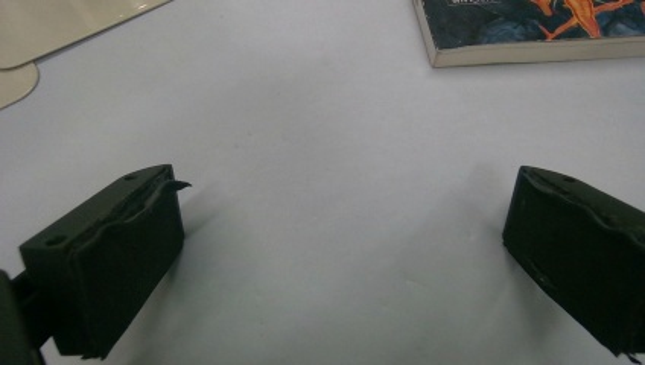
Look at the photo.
Checking: how far is pixel (409, 306) from my camera right now? roughly 3.5 inches
Depth estimate for pixel (148, 271), please. roughly 2.9 inches
what is distance of pixel (108, 321) to the camera roughly 2.4 inches
